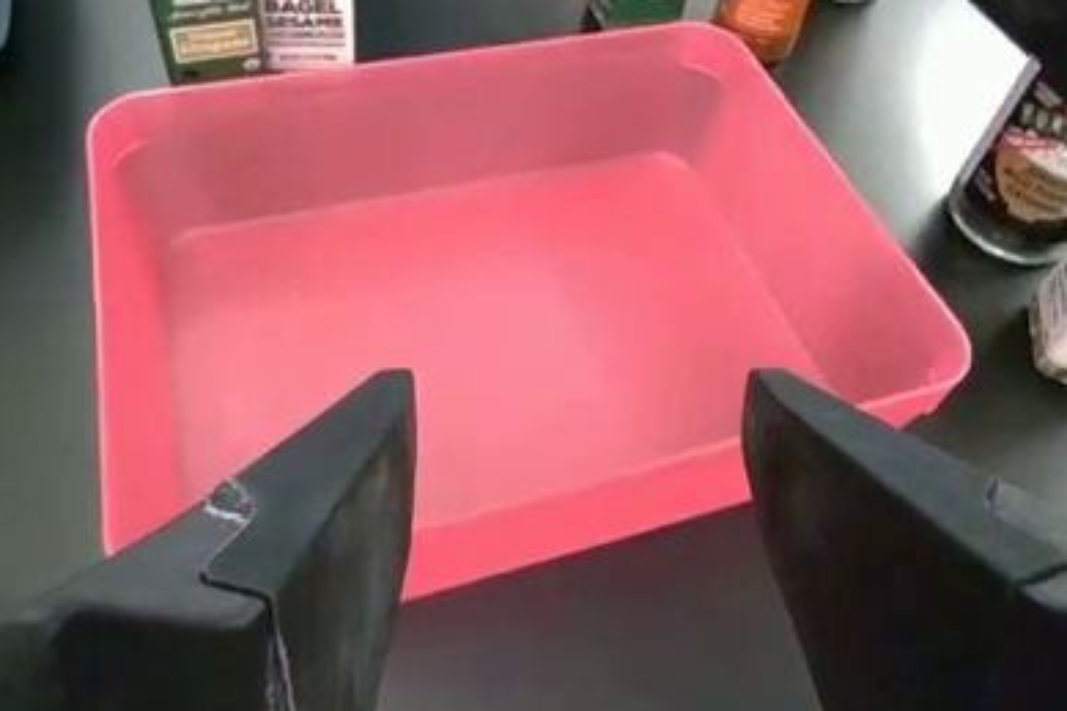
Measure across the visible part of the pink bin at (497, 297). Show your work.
Physical size ~ 25.5 cm
Edges: (96, 370), (911, 260)
Size in pixels = sqrt((911 - 96)**2 + (370 - 260)**2) = 822 px
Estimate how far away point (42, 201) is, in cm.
37.1
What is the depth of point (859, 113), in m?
0.457
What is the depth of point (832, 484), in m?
0.084
